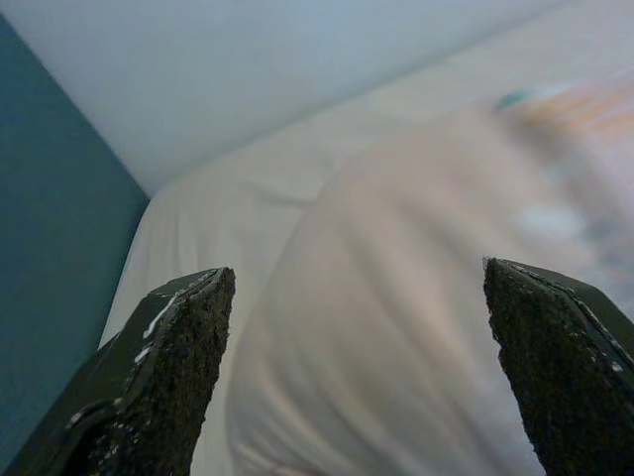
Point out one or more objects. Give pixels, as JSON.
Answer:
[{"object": "pillow", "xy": [396, 298]}]

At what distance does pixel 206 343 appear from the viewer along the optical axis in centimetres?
8.9

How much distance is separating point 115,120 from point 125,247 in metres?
0.267

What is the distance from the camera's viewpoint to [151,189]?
859 mm

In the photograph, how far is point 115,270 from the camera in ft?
2.093

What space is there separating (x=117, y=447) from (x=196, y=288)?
0.118 ft

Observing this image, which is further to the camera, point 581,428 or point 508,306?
point 508,306

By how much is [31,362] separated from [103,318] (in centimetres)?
13.8

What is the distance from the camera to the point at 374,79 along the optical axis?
2.697 ft

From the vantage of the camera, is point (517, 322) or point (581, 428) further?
point (517, 322)

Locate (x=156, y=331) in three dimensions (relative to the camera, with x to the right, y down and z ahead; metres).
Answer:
(-0.028, 0.015, 0.070)

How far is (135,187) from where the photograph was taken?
82.6 cm

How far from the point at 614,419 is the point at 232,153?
84.0 cm

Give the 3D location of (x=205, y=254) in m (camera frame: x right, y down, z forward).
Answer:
(-0.165, 0.017, 0.592)

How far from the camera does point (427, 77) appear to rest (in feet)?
2.592

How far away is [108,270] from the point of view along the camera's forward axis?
0.621m

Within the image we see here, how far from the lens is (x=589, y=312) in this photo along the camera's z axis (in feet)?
0.234

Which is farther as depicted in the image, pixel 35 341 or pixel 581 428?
pixel 35 341
